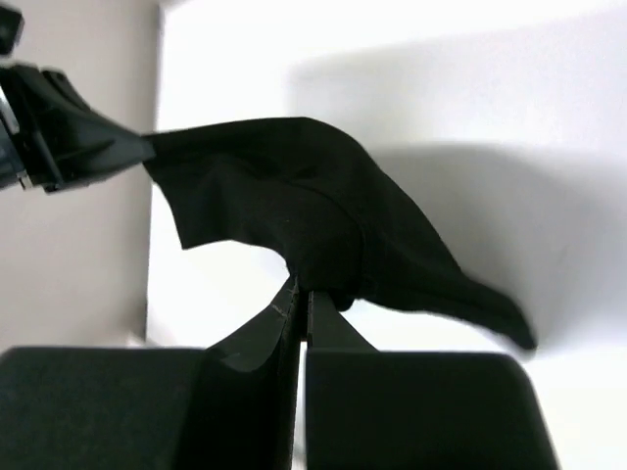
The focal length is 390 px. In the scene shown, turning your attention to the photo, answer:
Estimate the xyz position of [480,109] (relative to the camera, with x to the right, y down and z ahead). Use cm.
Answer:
(15.3, -11.9, 37.0)

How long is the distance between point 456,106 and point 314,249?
30.3 cm

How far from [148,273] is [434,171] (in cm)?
74.1

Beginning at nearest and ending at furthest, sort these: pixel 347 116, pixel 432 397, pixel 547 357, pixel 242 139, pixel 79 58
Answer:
pixel 432 397 → pixel 242 139 → pixel 547 357 → pixel 347 116 → pixel 79 58

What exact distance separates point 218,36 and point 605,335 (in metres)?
0.658

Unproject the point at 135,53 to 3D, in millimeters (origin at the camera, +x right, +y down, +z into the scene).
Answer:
(-392, -376, 799)

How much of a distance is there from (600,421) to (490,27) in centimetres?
36.2

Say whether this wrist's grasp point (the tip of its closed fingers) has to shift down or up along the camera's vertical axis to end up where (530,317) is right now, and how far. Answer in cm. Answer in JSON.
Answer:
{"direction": "down", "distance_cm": 5.9}

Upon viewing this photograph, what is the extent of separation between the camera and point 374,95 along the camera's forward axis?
17.52 inches

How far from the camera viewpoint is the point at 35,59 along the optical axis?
676mm

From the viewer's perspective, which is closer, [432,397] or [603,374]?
[432,397]

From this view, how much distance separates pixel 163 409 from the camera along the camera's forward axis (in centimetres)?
3.1

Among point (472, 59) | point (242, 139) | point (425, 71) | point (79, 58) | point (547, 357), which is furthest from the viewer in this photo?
point (79, 58)

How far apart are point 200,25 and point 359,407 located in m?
0.767

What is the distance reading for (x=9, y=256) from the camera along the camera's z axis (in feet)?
2.277

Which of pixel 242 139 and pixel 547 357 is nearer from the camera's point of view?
pixel 242 139

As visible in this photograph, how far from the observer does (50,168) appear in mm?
311

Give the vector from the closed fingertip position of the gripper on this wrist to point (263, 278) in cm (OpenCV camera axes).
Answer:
(-8.4, 5.1, 43.6)

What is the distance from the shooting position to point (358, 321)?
47.4 centimetres

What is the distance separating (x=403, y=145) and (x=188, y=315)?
1.733 ft

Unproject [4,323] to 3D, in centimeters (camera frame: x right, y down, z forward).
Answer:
(-59.0, 17.0, 70.6)

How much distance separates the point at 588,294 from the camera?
319 millimetres

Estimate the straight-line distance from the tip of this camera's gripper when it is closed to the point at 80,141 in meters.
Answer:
0.273

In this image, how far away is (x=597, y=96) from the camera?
0.310m

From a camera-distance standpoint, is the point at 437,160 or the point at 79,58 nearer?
the point at 437,160

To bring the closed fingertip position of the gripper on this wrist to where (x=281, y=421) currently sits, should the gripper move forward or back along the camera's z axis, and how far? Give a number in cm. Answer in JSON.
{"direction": "back", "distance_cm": 8.5}

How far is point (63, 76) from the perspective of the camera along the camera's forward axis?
33.7cm
